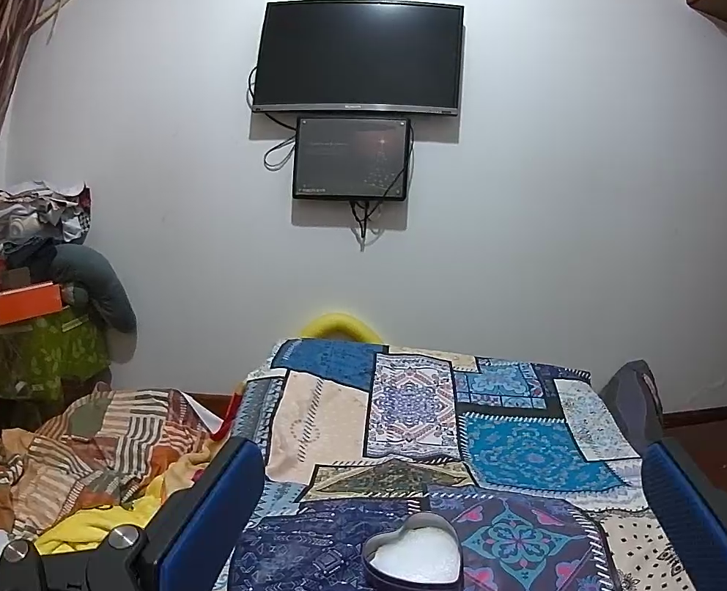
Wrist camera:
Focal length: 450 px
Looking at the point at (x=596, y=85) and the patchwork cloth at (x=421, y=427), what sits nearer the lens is the patchwork cloth at (x=421, y=427).
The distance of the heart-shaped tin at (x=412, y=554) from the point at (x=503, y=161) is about 5 feet.
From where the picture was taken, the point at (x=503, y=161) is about 5 feet away.
